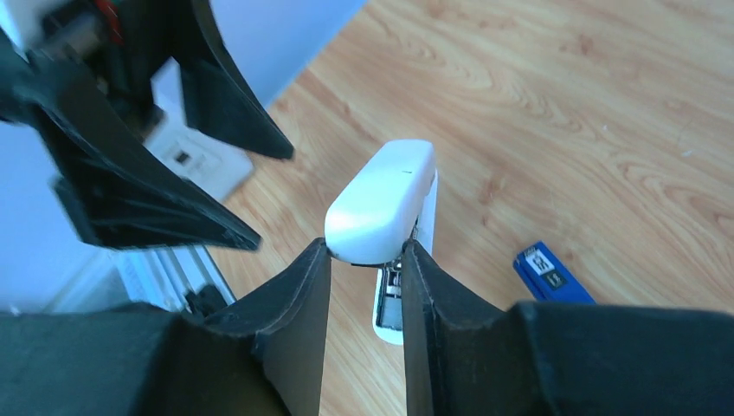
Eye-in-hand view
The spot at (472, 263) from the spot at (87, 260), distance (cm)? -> 57.4 cm
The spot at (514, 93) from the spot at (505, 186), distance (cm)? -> 10.7 cm
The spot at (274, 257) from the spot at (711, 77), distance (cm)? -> 46.1 cm
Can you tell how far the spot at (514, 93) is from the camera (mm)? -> 391 mm
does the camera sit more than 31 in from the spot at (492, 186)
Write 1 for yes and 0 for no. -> 0
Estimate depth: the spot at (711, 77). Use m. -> 0.323 m
